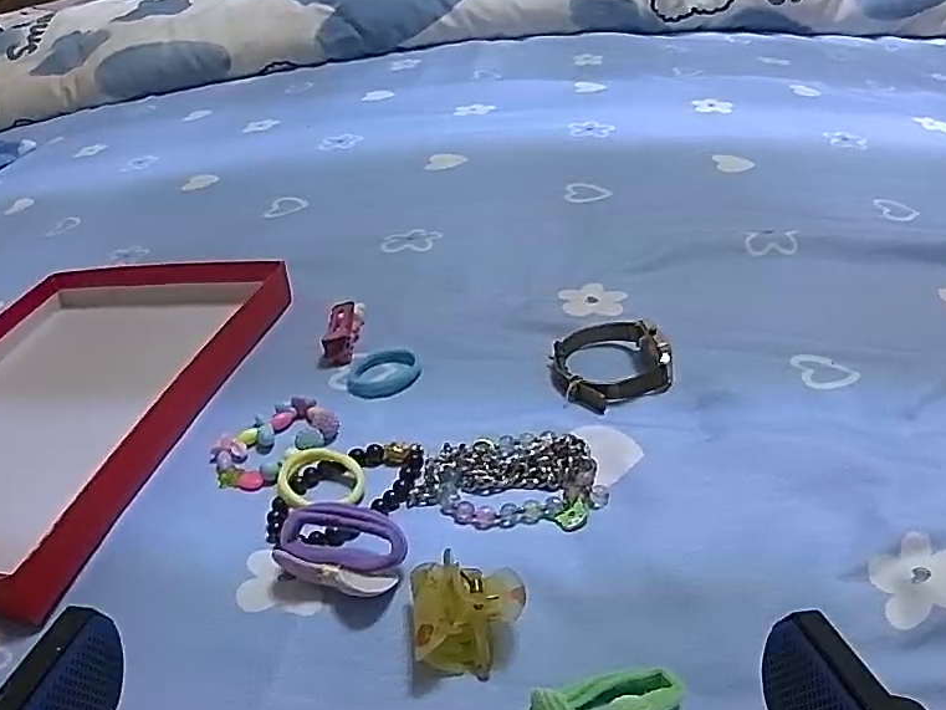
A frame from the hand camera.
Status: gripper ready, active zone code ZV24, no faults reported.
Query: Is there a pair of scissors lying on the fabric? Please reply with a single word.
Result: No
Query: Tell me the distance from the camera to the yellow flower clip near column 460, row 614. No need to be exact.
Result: around 248 mm
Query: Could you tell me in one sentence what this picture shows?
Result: Assorted hair ties, clips, bracelets and other small accessories are spread on a blue fabric with flowers and hearts, next to an open box.
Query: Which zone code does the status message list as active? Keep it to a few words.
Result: ZV24
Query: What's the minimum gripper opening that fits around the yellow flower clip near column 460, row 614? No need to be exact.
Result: around 36 mm
